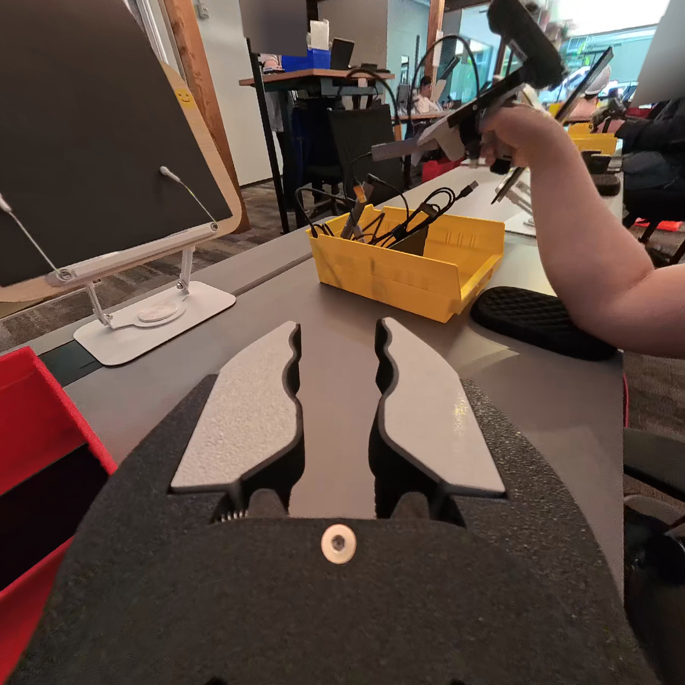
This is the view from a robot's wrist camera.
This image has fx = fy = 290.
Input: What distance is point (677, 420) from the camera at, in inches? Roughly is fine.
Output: 43 in
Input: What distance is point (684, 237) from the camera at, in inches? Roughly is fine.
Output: 89 in
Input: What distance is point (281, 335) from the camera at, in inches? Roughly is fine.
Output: 4 in
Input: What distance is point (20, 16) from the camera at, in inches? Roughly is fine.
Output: 12 in
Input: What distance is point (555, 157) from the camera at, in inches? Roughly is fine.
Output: 14 in
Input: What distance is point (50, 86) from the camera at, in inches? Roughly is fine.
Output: 13 in
